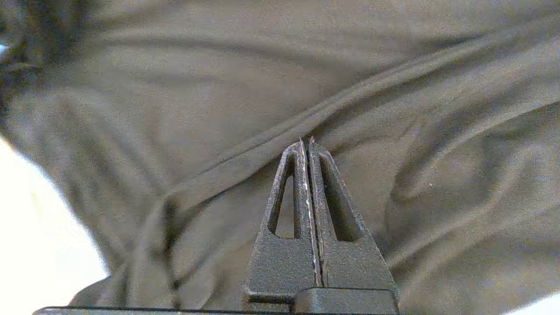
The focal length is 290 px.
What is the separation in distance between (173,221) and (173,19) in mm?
124

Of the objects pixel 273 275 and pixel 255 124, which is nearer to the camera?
pixel 273 275

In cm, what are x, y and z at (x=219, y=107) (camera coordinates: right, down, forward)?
(-3.7, -3.3, 17.2)

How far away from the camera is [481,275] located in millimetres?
149

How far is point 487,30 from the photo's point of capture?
5.86 inches

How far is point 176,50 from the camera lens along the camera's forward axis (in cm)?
17.3

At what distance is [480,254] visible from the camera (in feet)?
0.495

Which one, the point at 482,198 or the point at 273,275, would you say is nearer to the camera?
the point at 273,275

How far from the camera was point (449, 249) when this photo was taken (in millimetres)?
152

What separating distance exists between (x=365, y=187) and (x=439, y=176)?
0.132 ft

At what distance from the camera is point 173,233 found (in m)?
0.176

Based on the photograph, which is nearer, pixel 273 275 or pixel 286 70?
pixel 273 275

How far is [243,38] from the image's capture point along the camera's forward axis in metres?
0.168

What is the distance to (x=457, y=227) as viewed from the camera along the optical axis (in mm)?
149

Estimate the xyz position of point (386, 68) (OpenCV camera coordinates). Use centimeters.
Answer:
(5.9, -5.1, 15.7)

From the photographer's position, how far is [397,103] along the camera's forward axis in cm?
14.8

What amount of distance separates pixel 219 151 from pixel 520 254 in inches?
6.79

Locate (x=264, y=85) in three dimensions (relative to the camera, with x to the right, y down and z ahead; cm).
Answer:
(-0.9, -4.5, 16.8)

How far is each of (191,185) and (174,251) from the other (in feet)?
0.142

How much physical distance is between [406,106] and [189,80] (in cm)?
12.5

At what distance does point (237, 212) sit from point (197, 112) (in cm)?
6.6
